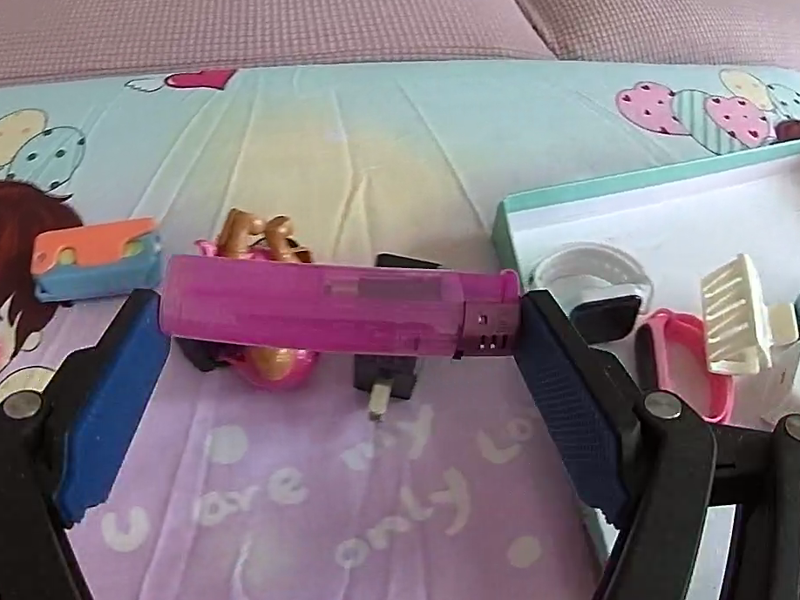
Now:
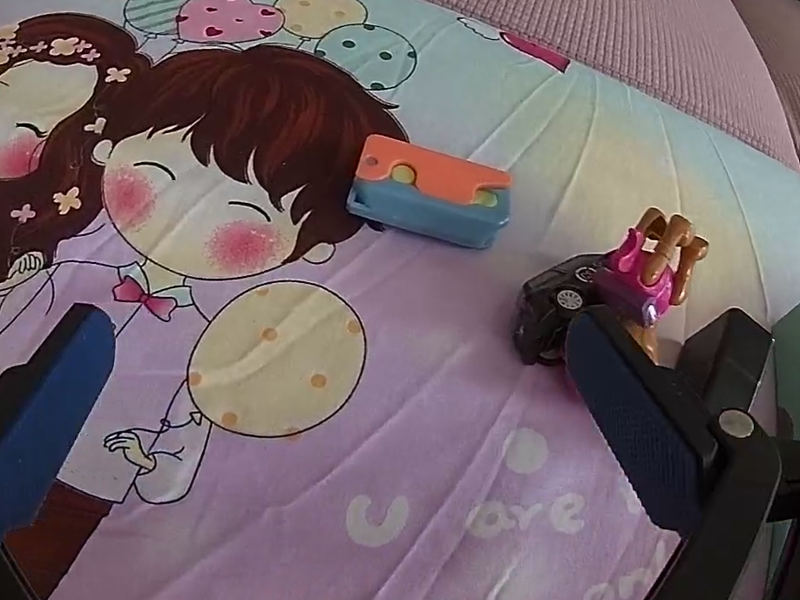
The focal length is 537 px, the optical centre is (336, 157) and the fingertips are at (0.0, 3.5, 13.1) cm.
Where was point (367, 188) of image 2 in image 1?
[43, 280]
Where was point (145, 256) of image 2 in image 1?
out of view
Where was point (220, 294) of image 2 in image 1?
out of view
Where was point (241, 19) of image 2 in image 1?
out of view
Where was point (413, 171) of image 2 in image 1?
[74, 251]
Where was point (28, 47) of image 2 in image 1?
out of view
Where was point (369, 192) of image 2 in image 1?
[45, 282]
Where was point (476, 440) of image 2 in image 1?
[180, 446]
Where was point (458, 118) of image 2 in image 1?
[124, 180]
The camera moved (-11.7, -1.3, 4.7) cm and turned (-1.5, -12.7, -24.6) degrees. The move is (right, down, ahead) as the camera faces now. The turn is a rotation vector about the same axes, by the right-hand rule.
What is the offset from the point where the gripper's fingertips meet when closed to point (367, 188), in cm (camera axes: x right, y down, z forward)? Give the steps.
Match in image 1: (43, 280)
Lens distortion: too large to triangulate
Depth by eye ≈ 21.9 cm
Right of the camera = (x - centre x) * depth / focal length = (367 - 336) * 21.9 / 537 = 1.3 cm
Down from the camera = (y - centre y) * depth / focal length = (188 - 157) * 21.9 / 537 = 1.3 cm
From the fingertips = (right, down, depth) - fingertips = (1.3, 1.3, 21.9) - (0.0, 3.5, 13.1) = (1.3, -2.2, 8.8) cm
Is that point where the fingertips would close? no
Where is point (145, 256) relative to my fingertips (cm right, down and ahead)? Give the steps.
Match in image 1: out of view, so can't triangulate
Depth by eye ≈ 20.6 cm
Right of the camera ≈ -7.7 cm
Down from the camera ≈ 4.0 cm
From the fingertips = (right, down, depth) - fingertips = (-7.7, 4.0, 20.6) - (0.0, 3.5, 13.1) = (-7.7, 0.5, 7.5) cm
Is that point where the fingertips would close? no
